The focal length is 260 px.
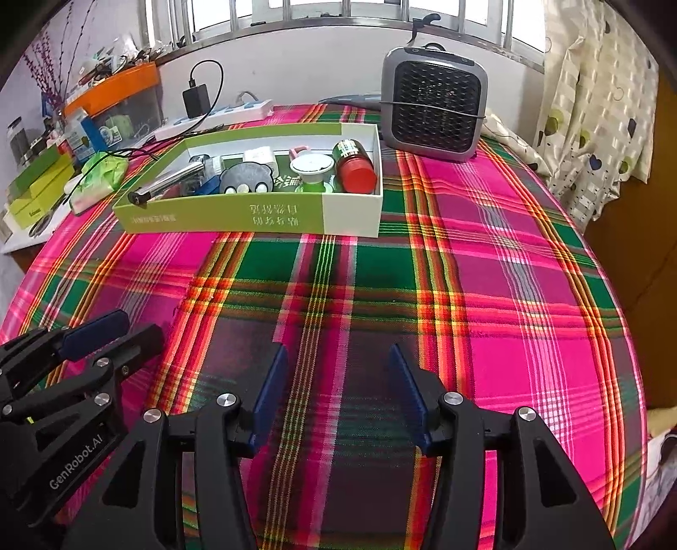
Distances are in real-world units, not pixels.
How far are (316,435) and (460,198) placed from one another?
21.9cm

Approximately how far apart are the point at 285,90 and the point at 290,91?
0.042 feet

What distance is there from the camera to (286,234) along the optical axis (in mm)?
180

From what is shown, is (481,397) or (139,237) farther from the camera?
(139,237)

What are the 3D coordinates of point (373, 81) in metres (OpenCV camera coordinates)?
(0.089, -0.488, 0.483)

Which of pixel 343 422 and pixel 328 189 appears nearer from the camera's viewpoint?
pixel 343 422

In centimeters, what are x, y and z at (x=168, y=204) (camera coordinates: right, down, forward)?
(-12.9, -6.1, 16.3)

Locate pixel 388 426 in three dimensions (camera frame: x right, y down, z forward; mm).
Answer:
(23, 64, 103)

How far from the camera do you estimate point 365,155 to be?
19.7 centimetres

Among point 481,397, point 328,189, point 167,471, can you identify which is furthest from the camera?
point 328,189

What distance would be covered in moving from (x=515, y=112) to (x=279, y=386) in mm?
810

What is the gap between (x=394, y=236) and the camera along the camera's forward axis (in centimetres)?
17.7

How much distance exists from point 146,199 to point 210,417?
18.2cm

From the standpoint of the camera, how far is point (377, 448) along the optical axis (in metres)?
0.097

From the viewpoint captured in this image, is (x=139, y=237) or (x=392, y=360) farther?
(x=139, y=237)

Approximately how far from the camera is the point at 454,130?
223mm

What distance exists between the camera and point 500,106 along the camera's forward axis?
46.6 centimetres

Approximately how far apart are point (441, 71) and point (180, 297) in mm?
305

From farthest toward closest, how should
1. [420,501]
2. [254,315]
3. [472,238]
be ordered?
[472,238] → [254,315] → [420,501]

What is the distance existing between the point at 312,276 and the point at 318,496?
0.120m

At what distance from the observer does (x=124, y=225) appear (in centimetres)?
18.3

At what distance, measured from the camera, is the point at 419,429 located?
0.070m

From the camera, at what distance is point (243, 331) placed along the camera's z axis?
13.4cm
